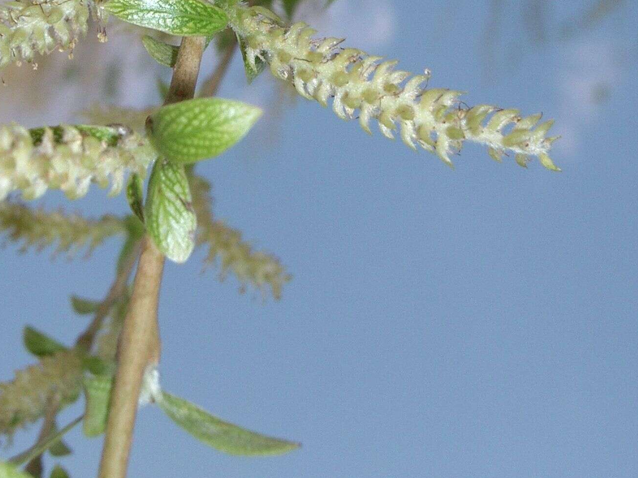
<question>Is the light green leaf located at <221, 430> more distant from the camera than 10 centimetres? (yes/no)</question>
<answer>yes</answer>
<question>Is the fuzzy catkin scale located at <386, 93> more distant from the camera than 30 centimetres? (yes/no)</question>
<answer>no</answer>
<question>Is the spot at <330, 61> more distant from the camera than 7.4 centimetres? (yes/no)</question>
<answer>yes</answer>
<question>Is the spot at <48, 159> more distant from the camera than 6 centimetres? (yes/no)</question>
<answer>yes</answer>
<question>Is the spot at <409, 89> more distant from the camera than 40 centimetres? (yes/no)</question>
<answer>no</answer>
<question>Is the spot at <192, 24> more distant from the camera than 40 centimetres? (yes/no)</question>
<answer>no</answer>
